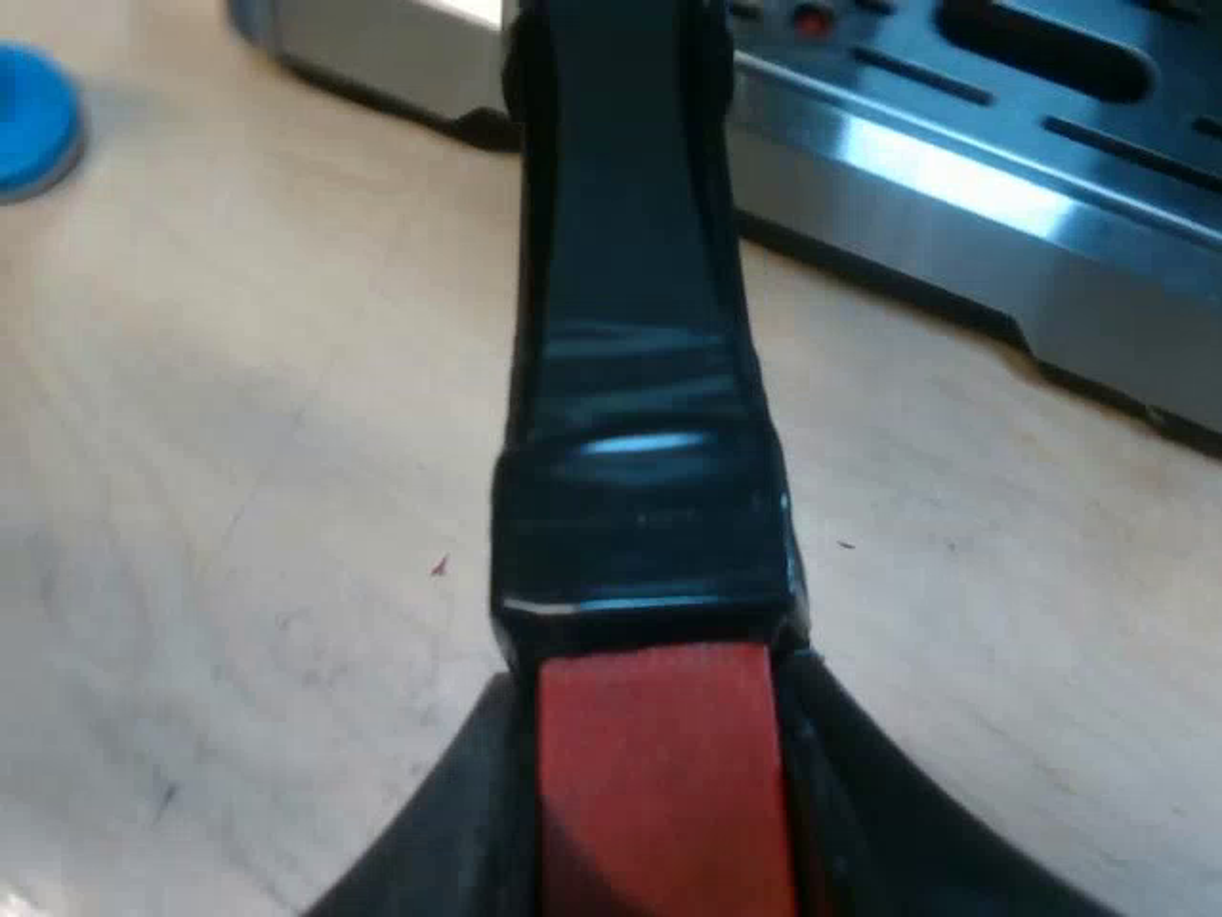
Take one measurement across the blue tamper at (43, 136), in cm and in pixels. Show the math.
Real size ≈ 3.9 cm
Opposite edges: (43, 56), (43, 191)
Apparent size = 191 - 56 = 135 px
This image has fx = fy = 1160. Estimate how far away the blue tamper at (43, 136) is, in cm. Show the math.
Depth = focal length · real size / apparent size = 1160 · 3.9 / 135 = 33.5 cm
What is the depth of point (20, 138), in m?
0.327
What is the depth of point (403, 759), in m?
0.281
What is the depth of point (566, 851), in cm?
8.8
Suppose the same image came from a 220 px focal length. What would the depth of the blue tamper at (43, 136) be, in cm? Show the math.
Depth = focal length · real size / apparent size = 220 · 3.9 / 135 = 6.4 cm
